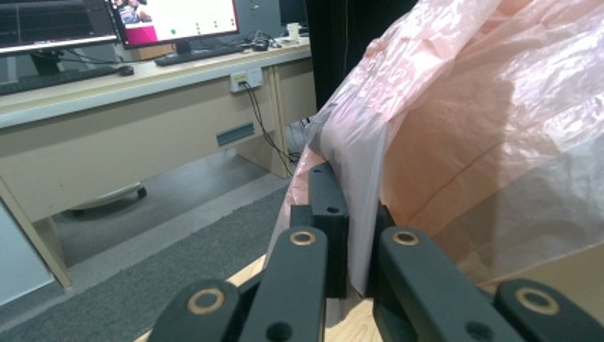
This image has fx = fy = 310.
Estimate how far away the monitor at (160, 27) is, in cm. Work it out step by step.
Actual span: about 60.5 cm
Endpoints: (117, 27), (238, 27)
Span in the image = 238 - 117 = 121 px
Distance from the camera = focal length * actual span / span in the image = 310 * 60.5 / 121 = 155.0 cm
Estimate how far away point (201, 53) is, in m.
1.562
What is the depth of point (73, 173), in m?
1.151
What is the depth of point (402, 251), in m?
0.064
